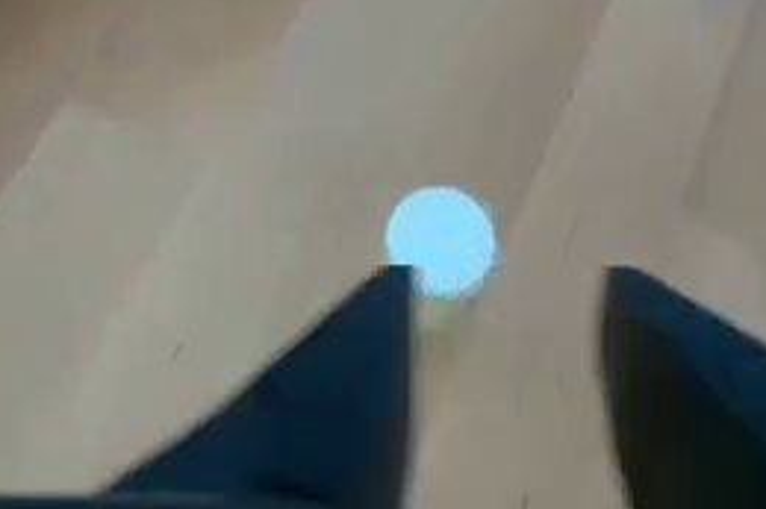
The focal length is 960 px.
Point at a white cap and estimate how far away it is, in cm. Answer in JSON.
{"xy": [437, 242], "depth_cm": 22.6}
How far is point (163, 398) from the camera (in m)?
0.26
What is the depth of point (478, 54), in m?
0.32
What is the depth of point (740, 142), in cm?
32.2
